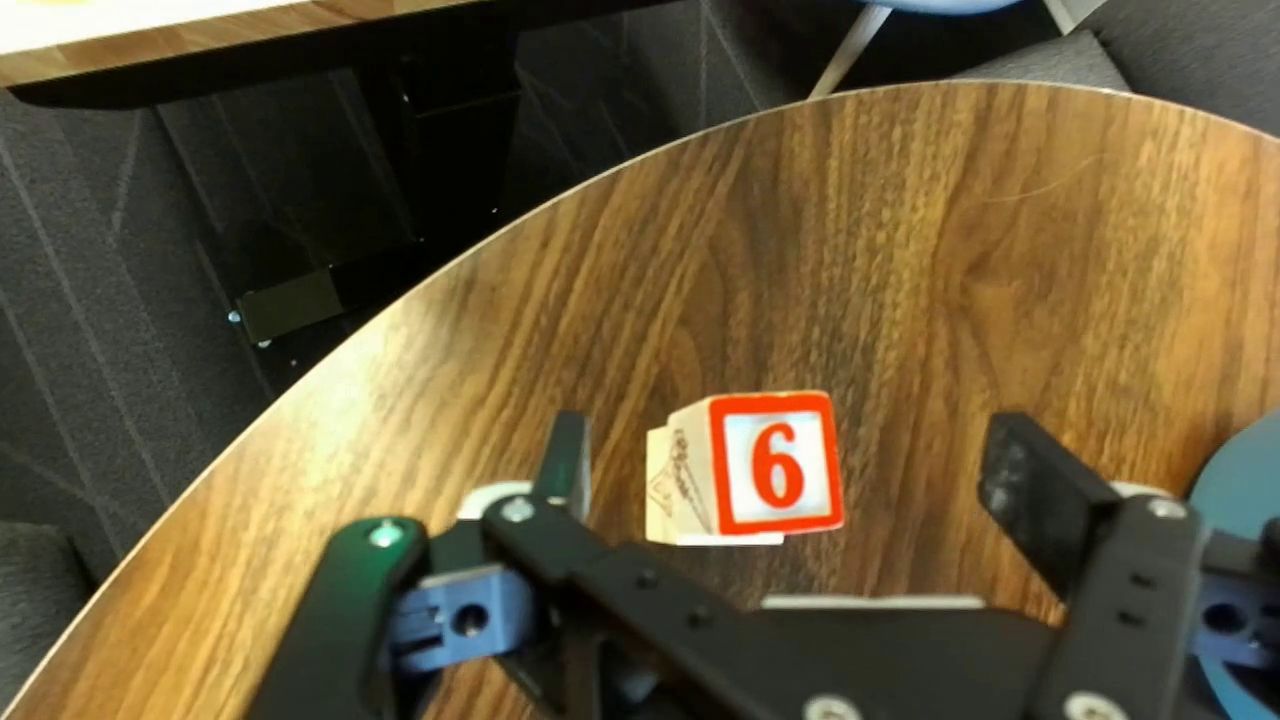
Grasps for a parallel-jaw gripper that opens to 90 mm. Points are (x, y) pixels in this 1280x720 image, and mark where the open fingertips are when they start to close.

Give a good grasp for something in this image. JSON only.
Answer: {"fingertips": [[697, 610], [747, 352]]}

